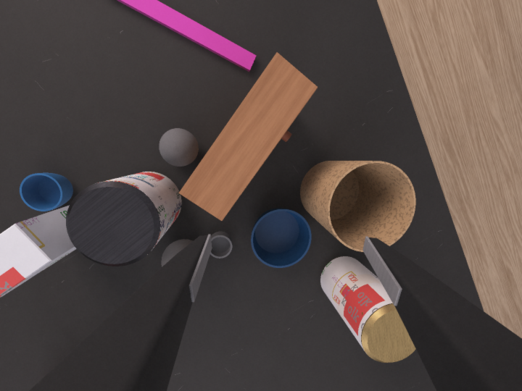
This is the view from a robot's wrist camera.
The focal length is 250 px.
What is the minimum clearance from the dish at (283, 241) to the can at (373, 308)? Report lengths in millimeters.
49 millimetres
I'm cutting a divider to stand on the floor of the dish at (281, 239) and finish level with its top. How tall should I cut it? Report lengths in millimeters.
29 millimetres
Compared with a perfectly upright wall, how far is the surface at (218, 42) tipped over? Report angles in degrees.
90 deg
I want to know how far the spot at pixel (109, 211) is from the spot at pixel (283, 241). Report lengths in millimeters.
212 millimetres
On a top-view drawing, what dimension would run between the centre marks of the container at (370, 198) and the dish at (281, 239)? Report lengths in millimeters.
90 millimetres
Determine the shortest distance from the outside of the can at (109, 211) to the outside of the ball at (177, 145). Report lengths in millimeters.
18 millimetres
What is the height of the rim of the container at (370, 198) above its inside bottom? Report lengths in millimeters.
100 millimetres
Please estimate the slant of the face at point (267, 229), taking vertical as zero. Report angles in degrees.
90 deg
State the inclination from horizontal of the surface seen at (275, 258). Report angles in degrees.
78 deg
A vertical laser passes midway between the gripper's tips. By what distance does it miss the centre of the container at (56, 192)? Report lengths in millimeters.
228 millimetres
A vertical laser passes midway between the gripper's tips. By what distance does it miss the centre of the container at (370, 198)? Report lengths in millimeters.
110 millimetres
